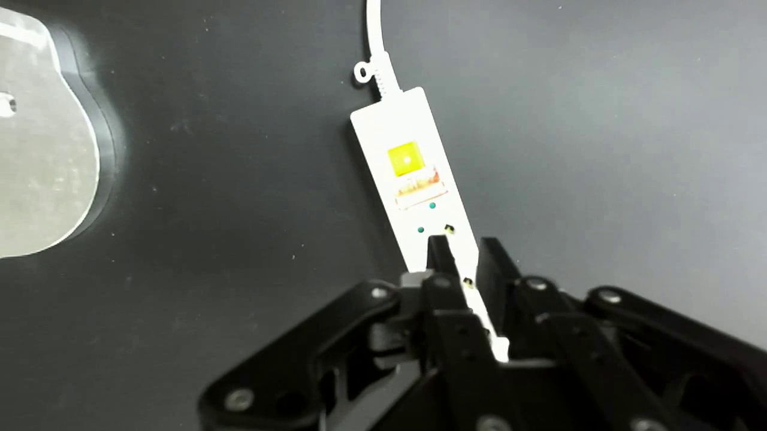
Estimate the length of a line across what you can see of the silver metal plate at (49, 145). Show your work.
Physical size: about 14.1 cm
Edges: (50, 33), (50, 246)
Size in the image = 246 - 33 = 213 px
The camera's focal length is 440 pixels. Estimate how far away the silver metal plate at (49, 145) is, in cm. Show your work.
Distance = focal length * physical size / size in the image = 440 * 14.1 / 213 = 29.1 cm
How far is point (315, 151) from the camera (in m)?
0.317
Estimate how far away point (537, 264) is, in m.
0.340
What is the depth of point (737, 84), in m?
0.317
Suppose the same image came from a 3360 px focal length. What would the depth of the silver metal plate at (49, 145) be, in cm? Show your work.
Distance = focal length * physical size / size in the image = 3360 * 14.1 / 213 = 222.4 cm
